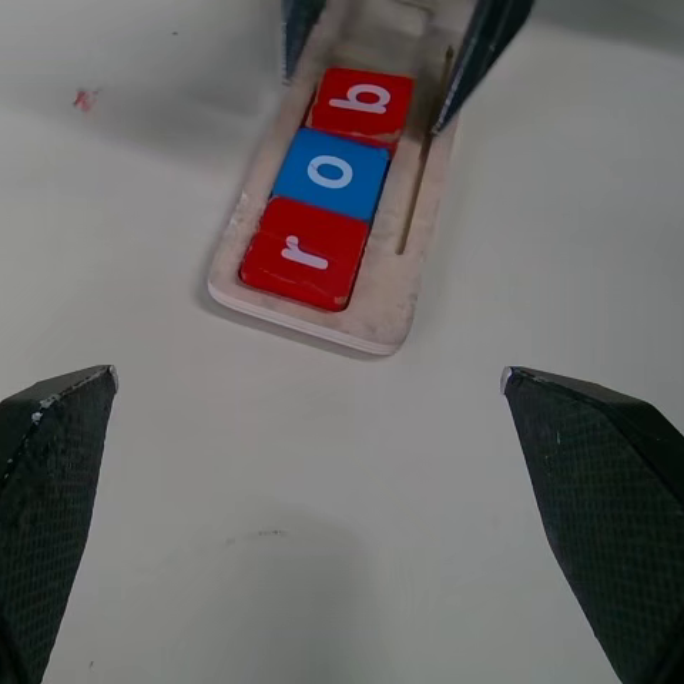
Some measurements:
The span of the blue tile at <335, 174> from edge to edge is 0.030 metres.
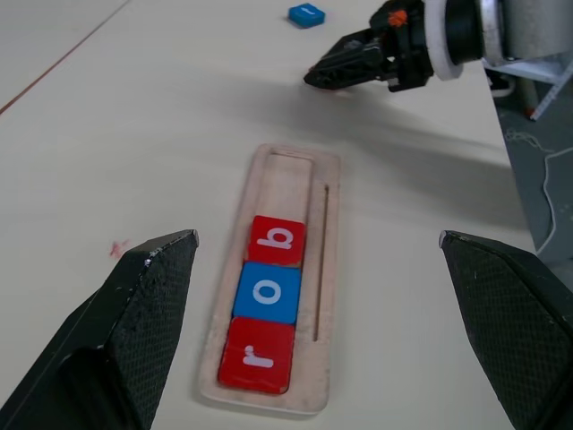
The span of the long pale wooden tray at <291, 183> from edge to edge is 0.060 metres.
